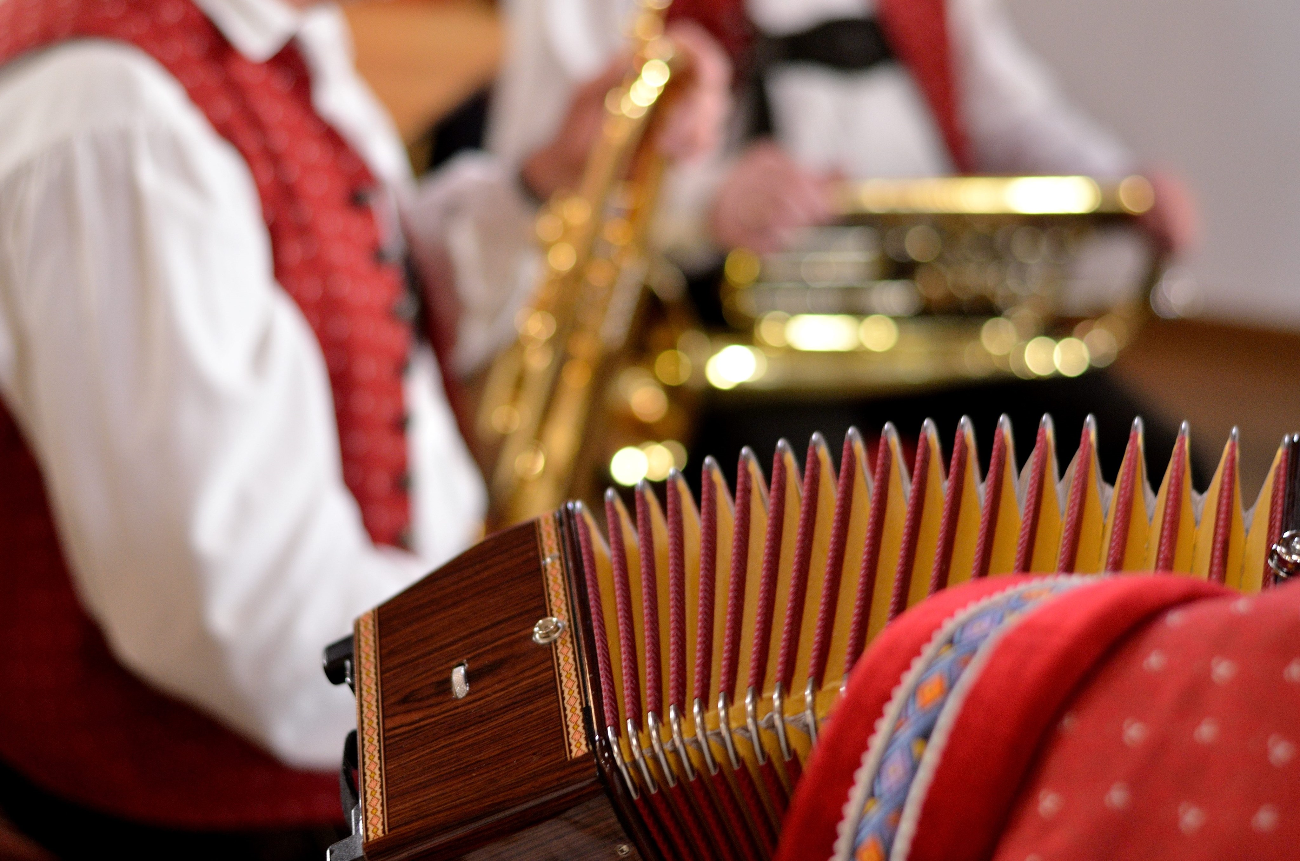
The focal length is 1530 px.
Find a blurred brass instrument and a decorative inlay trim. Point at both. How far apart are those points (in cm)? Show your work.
Blurred brass instrument: pixel (940, 286), depth ≈ 195.5 cm
Decorative inlay trim: pixel (564, 640), depth ≈ 91.8 cm
Gap in the image plane ≈ 52.4 cm
Depth gap = 195.5 - 91.8 = 103.7 cm
Straight-line distance = √(gap in the image plane² + depth gap²) = √(52.4² + 103.7²) = 116.2 cm
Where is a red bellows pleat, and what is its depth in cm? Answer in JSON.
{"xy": [835, 561], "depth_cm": 91.4}
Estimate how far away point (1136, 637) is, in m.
0.76
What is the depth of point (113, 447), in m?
1.14
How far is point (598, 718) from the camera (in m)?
0.89
